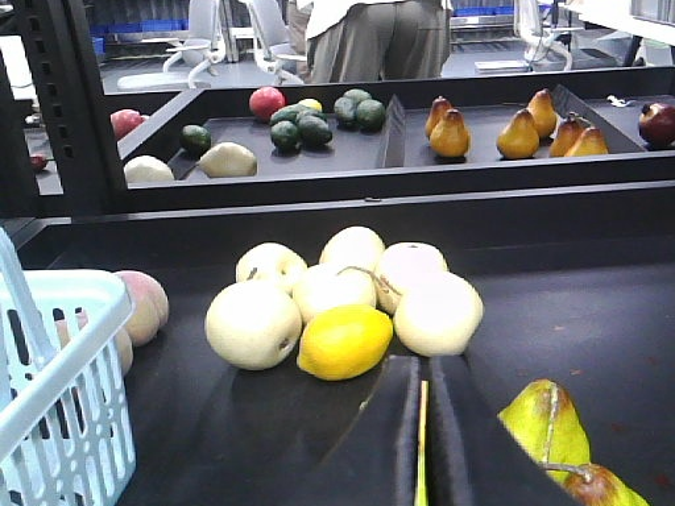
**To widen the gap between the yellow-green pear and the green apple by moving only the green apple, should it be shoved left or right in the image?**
Left

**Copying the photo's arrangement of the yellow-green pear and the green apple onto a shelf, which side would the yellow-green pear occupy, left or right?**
Right

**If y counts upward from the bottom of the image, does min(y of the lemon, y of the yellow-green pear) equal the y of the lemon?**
No

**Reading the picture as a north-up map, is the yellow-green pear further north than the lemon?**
No

